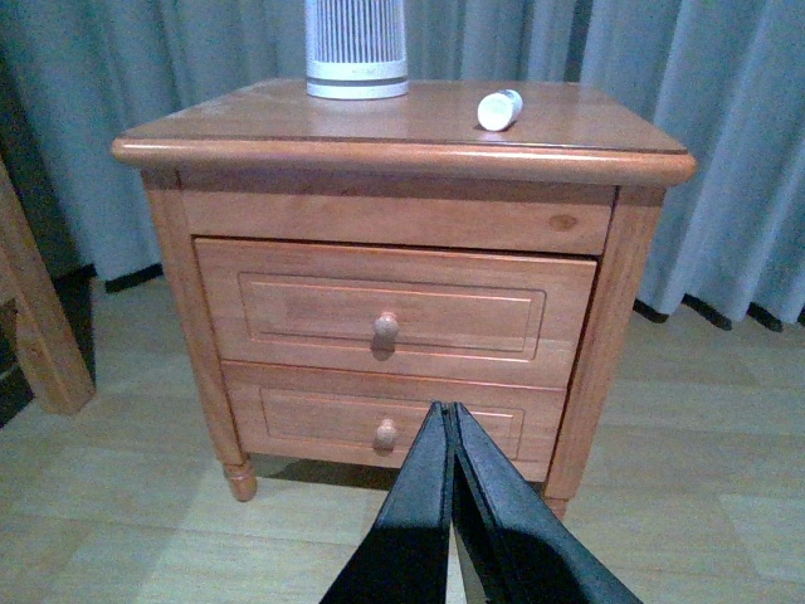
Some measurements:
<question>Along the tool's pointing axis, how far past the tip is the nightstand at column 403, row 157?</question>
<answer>332 mm</answer>
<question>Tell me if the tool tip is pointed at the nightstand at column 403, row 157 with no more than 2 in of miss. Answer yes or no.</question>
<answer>Yes</answer>
